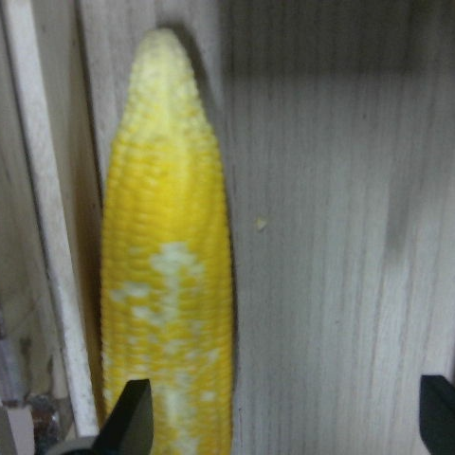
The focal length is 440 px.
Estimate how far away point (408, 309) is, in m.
0.217
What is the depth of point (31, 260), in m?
0.176
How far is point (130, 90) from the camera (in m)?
0.188
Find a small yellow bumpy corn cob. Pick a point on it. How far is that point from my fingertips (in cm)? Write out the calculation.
Where the fingertips would meet: pixel (282, 386), depth ≈ 16.0 cm
Small yellow bumpy corn cob: pixel (166, 251), depth ≈ 18.9 cm
Forward = object depth - fingertip depth = 18.9 - 16.0 = 2.9 cm
Right of the fingertips ≈ -4.8 cm
Down from the fingertips ≈ -4.8 cm
Distance = sqrt(forward^2 + right^2 + down^2) = sqrt(2.9^2 + (-4.8)^2 + (-4.8)^2) = 7.4 cm
